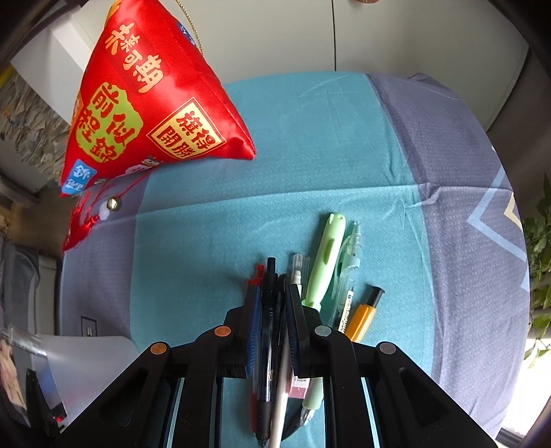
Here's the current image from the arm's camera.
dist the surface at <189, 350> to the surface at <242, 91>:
25.7 centimetres
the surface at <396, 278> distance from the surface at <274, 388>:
10.7 centimetres
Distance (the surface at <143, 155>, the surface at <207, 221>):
7.8 centimetres
